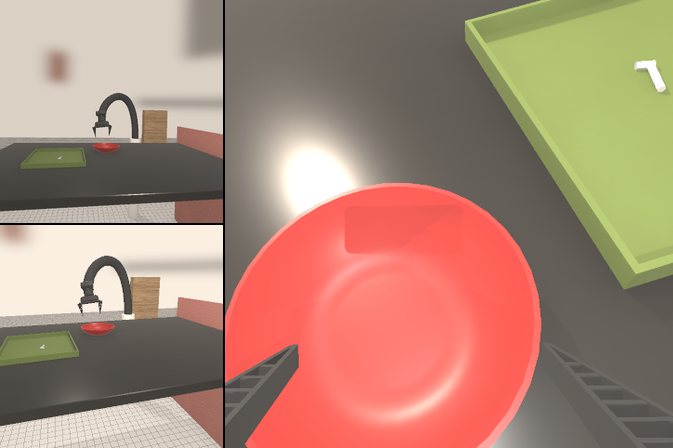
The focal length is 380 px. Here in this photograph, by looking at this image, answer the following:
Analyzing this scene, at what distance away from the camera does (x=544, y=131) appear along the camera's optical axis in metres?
0.276

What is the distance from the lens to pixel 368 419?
190 mm

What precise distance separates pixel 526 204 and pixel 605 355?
106 mm

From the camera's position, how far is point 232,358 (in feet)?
0.606

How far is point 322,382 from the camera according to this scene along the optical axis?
0.203 m

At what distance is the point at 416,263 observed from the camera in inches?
9.50

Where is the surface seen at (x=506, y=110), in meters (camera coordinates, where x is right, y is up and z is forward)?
(0.048, 0.095, 0.322)

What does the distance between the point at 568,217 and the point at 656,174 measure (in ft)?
0.228

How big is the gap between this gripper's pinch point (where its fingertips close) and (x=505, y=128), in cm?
22.6

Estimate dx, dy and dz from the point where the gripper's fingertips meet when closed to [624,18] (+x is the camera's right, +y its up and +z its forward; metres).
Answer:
(0.178, 0.242, 0.249)

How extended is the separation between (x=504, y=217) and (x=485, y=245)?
0.150 ft

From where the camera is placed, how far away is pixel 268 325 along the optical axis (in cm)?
20.8

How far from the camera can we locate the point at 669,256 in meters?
0.215

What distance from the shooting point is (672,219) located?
0.248 meters

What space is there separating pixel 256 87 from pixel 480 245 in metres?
0.300

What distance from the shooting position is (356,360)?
0.210 m

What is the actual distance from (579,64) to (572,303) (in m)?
0.226

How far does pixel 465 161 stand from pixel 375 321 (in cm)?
14.0

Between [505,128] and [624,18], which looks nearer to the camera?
[505,128]

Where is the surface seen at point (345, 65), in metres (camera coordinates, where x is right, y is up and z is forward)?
(-0.105, 0.161, 0.379)

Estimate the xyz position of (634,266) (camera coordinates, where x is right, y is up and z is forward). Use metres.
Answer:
(0.101, -0.023, 0.213)
